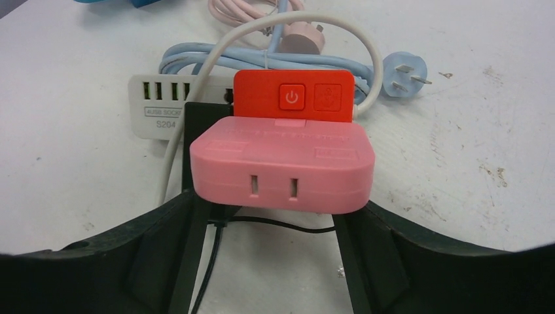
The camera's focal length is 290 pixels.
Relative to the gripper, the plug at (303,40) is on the right.
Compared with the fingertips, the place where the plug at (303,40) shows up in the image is higher.
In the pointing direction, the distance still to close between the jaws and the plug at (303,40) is 0.149 m.
